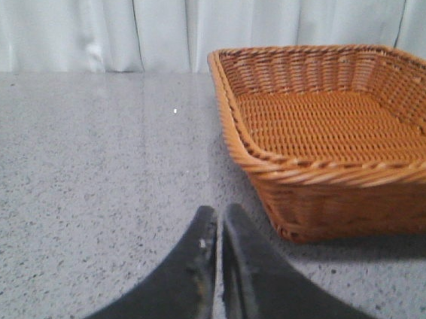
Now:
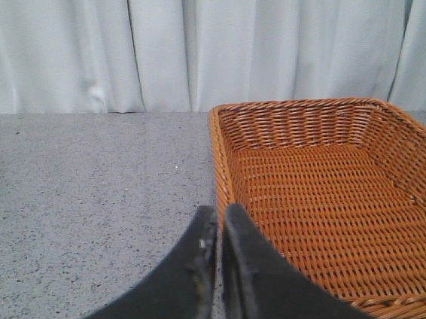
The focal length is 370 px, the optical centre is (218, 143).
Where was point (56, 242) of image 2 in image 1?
[49, 165]
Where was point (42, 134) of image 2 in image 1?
[38, 86]
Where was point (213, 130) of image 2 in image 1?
[213, 64]
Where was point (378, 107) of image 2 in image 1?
[383, 52]
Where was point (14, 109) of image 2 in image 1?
[10, 66]
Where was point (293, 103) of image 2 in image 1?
[295, 48]
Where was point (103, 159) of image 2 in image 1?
[100, 105]
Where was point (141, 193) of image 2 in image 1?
[139, 130]
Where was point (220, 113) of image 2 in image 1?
[220, 57]
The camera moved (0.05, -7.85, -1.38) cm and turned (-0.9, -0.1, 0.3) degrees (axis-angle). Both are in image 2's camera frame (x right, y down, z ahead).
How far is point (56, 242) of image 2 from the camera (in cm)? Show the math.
In image 1: (49, 165)
Lens distortion: small
Corrected for the turn = (49, 165) rotated by (0.9, 0.1, -0.3) degrees = (50, 160)
Shift in y = 160 - 242 = -82 px
Pixels from centre = 160 - 143 = 17 px
Depth = (focal length * move down - pixels from centre * move ahead) / shift = (370 * (-7.85) - 17 * (-1.38)) / (-82) = (-2904.5 - (-23.46)) / (-82) = -2881.04 / (-82) = 35.1 cm
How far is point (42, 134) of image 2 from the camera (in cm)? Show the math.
In image 1: (38, 86)
Lens distortion: small
Corrected for the turn = (38, 86) rotated by (0.9, 0.1, -0.3) degrees = (38, 81)
Shift in y = 81 - 134 = -53 px
Pixels from centre = 81 - 143 = -62 px
Depth = (focal length * move down - pixels from centre * move ahead) / shift = (370 * (-7.85) - (-62) * (-1.38)) / (-53) = (-2904.5 - 85.56) / (-53) = -2990.06 / (-53) = 56.4 cm
